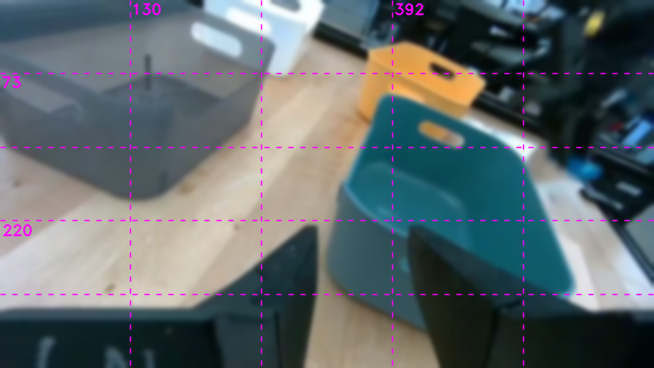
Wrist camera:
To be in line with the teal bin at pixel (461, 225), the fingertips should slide 12.0cm right.
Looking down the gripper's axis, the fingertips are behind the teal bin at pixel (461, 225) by 20.0cm.
